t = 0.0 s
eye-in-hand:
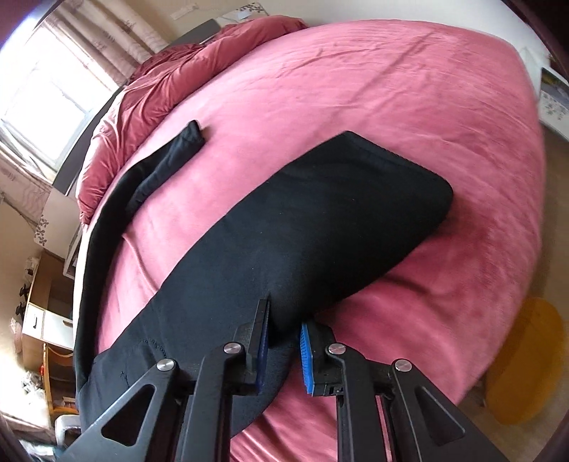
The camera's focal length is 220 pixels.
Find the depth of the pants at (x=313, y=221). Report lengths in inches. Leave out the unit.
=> 5.8
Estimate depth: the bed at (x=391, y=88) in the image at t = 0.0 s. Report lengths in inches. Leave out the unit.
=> 8.3
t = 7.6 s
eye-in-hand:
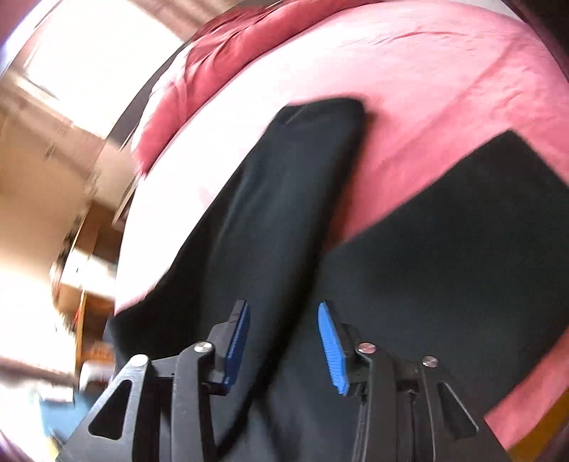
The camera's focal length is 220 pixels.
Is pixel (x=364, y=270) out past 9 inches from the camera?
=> no
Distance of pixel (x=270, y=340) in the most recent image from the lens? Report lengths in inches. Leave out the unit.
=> 6.1
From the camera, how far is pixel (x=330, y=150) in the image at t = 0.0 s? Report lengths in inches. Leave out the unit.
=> 7.2
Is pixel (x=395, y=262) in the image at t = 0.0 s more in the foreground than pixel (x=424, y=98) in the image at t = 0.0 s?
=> yes
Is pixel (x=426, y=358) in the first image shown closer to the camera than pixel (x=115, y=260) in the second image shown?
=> yes
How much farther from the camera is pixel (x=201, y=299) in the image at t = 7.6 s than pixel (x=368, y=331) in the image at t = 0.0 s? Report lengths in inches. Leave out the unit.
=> 3.9
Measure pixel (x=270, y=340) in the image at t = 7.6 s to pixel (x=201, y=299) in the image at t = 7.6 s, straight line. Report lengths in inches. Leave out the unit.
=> 4.1
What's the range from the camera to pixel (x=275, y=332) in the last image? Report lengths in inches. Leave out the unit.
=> 6.1
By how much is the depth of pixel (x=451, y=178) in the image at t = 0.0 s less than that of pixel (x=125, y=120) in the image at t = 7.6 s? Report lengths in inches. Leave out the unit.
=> 38.2
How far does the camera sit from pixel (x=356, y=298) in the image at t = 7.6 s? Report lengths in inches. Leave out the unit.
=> 5.3
